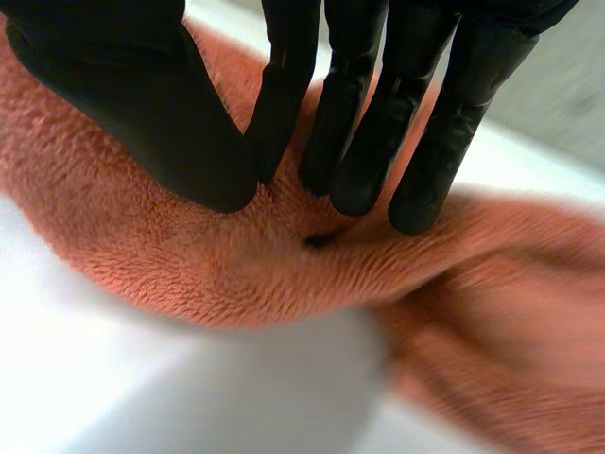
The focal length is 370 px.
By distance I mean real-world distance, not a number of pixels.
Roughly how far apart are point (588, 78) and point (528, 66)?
7.2 centimetres

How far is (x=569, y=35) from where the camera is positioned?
477 millimetres

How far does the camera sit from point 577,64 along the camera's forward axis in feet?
1.581

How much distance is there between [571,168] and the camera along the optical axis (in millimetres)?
490

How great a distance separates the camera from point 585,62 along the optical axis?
476mm

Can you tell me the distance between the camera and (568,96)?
19.57 inches

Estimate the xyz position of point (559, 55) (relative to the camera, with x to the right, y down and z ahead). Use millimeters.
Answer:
(345, -224, 489)

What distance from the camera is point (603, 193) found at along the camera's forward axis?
1.472ft

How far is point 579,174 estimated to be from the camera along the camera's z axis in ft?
1.577

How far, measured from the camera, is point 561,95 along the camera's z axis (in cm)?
50.1

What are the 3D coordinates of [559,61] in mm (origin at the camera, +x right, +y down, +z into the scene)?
(346, -217, 491)

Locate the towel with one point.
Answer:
(188,255)
